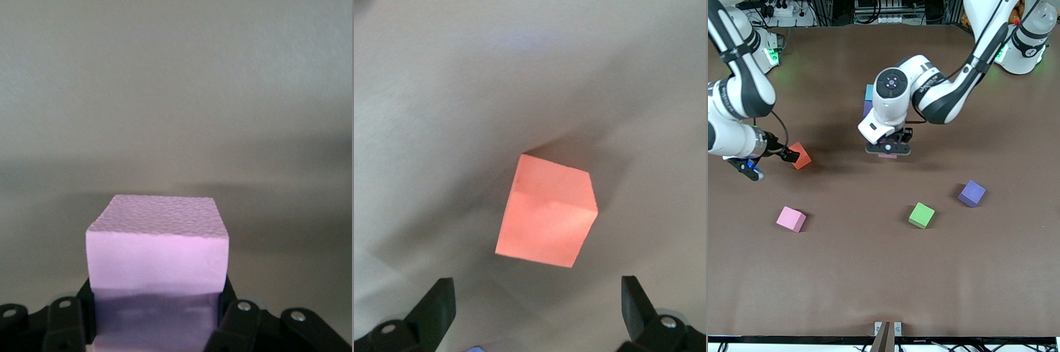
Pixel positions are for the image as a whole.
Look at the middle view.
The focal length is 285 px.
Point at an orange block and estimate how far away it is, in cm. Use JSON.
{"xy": [547, 218], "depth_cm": 18.3}
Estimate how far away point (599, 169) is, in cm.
24.5
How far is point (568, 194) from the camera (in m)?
0.192
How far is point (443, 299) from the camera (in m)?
0.133
